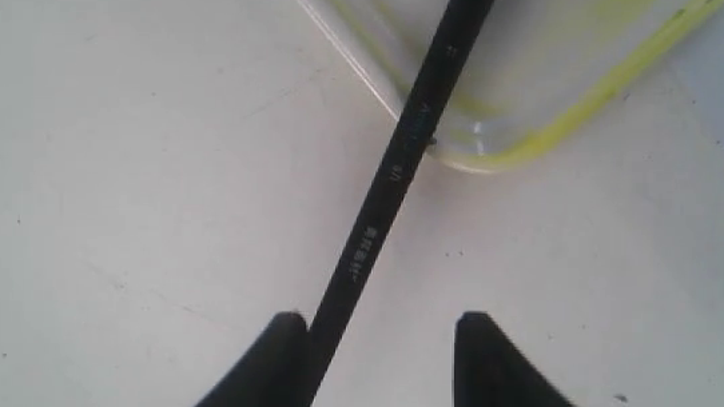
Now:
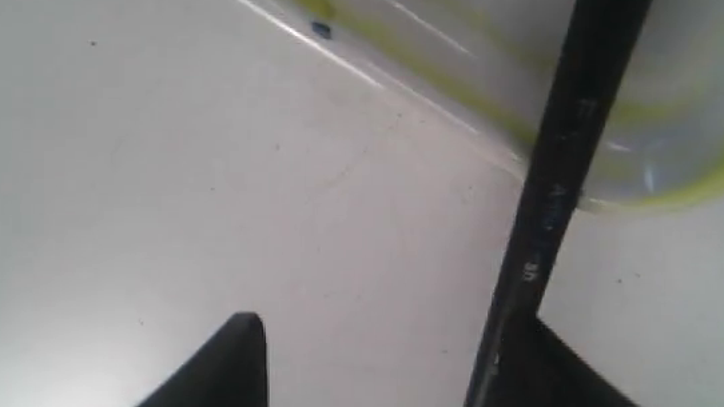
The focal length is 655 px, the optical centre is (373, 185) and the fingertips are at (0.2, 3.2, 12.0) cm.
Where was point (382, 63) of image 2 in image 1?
[327, 11]
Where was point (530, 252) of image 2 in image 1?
[399, 156]
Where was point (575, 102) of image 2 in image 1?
[445, 46]
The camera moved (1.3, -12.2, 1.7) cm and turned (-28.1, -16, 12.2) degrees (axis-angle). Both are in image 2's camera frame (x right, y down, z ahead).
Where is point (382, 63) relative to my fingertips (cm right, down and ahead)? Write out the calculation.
In image 1: (327, 11)
Lens distortion: small
Without the rotation = (327, 11) rotated by (28.1, 16, -12.2) degrees = (438, -432)
Parallax in y = -432 - 63 = -495 px
Pixels from centre = -432 - 185 = -617 px
Depth = (focal length · move down - pixels from centre · move ahead) / parallax = (655 · (-12.2) - (-617) · 1.7) / (-495) = (-7991 - (-1048.9)) / (-495) = -6942.1 / (-495) = 14.0 cm
Right of the camera = (x - centre x) · depth / focal length = (382 - 373) · 14.0 / 655 = 0.2 cm
Down from the camera = (y - centre y) · depth / focal length = (63 - 185) · 14.0 / 655 = -2.6 cm
Offset = (right, down, depth) - fingertips = (0.2, -2.6, 14.0) - (0.2, 3.2, 12.0) = (0.0, -5.8, 2.0) cm
If I closed now, would that point be between the fingertips? no
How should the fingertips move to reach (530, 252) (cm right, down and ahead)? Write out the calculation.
In image 1: (399, 156)
Lens distortion: small
Without the rotation = (399, 156) rotated by (28.1, 16, -12.2) degrees = (564, -244)
Parallax in y = -244 - 252 = -496 px
Pixels from centre = -244 - 185 = -429 px
Depth = (focal length · move down - pixels from centre · move ahead) / parallax = (655 · (-12.2) - (-429) · 1.7) / (-496) = (-7991 - (-729.3)) / (-496) = -7261.7 / (-496) = 14.6 cm
Right of the camera = (x - centre x) · depth / focal length = (530 - 373) · 14.6 / 655 = 3.5 cm
Down from the camera = (y - centre y) · depth / focal length = (252 - 185) · 14.6 / 655 = 1.5 cm
Offset = (right, down, depth) - fingertips = (3.5, 1.5, 14.6) - (0.2, 3.2, 12.0) = (3.3, -1.7, 2.6) cm
If I closed now, would that point be between the fingertips? no
